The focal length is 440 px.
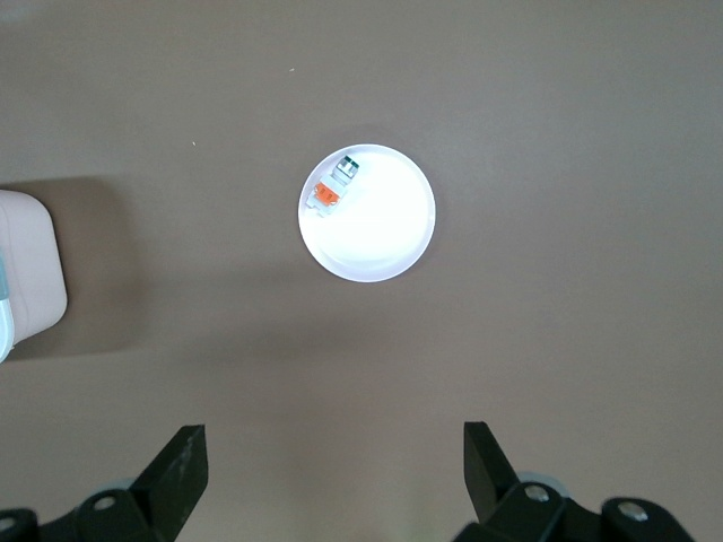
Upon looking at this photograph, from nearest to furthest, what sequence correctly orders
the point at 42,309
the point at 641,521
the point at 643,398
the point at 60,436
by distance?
1. the point at 641,521
2. the point at 42,309
3. the point at 643,398
4. the point at 60,436

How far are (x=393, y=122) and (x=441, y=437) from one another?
457 millimetres

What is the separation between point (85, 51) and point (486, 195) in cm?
57.4

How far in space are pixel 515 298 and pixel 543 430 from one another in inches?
8.11

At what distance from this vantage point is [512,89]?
56.9cm

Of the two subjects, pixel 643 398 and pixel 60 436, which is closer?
pixel 643 398

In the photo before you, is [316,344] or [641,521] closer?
[641,521]

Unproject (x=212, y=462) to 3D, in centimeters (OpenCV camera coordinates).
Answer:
(-23.3, 29.2, 66.9)

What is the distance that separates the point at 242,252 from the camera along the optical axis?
61.6cm

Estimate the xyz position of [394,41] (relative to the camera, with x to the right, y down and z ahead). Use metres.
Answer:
(0.040, -0.302, 0.566)

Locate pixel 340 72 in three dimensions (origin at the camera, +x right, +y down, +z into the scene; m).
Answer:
(-0.031, -0.264, 0.574)

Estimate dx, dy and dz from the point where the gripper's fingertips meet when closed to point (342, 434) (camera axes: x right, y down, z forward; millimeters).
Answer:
(-21, 182, 490)

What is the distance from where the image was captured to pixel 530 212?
59.3cm

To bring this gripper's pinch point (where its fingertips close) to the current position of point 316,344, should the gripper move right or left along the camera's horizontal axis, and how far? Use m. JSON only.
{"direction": "left", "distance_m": 0.057}

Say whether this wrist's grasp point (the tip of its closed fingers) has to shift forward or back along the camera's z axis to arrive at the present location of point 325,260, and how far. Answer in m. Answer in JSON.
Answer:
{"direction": "forward", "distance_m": 0.439}

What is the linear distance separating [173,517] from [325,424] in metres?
0.550

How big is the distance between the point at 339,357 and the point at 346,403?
72 mm

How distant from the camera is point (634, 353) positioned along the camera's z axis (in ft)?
2.029

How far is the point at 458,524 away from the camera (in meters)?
0.670

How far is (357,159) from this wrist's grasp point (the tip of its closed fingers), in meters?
0.470

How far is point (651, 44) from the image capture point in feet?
1.820

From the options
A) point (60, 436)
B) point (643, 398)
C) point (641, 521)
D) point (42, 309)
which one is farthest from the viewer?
point (60, 436)

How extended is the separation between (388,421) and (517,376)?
0.658 ft

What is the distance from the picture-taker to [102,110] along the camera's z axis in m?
0.593

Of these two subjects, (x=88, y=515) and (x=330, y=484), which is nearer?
(x=88, y=515)

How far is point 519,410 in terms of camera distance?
25.10 inches

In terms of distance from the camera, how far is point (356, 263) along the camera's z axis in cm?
60.5
